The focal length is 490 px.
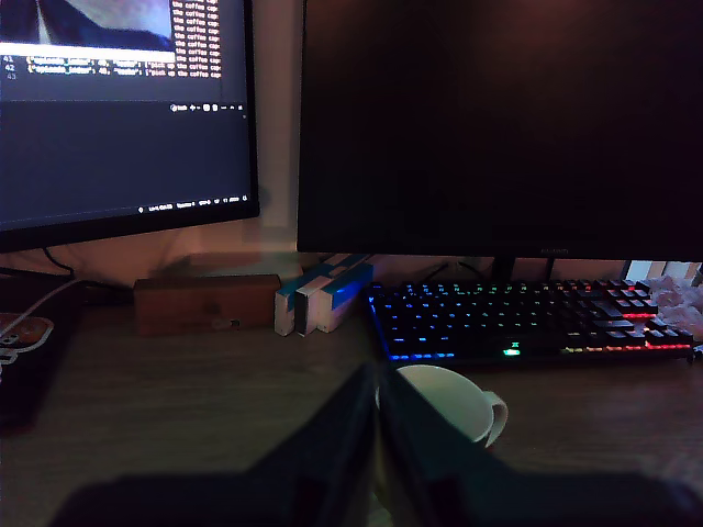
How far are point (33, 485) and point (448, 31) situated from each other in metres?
0.485

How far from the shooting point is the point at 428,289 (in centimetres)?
60.6

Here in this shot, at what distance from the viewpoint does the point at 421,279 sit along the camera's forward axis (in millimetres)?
684

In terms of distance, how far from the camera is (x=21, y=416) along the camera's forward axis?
0.394 metres

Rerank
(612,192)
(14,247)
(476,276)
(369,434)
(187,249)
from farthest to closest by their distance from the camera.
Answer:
(476,276)
(187,249)
(612,192)
(14,247)
(369,434)

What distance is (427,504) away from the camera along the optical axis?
0.068 m

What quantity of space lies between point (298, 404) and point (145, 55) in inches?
13.19

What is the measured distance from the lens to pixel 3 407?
39.4 cm

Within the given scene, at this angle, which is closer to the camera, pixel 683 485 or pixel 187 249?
pixel 683 485

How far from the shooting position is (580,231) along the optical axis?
22.08 inches

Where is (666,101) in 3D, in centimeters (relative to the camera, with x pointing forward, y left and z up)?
(51.0, -31.9, 17.1)

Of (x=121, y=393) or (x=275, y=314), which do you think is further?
(x=275, y=314)

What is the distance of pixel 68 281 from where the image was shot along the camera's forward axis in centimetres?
58.1

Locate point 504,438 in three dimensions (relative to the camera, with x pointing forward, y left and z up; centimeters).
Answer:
(44.4, -13.4, -15.3)

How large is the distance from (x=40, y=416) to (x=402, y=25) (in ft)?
1.467

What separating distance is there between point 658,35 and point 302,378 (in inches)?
18.88

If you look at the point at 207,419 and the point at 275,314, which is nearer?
the point at 207,419

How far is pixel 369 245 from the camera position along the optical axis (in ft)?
1.708

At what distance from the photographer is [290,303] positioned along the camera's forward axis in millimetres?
535

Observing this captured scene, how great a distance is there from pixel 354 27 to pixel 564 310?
40.1 centimetres

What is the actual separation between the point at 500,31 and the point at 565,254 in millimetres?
258

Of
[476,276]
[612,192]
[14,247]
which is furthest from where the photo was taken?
[476,276]

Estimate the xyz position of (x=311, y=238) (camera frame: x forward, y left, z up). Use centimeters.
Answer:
(50.2, 4.4, 3.0)
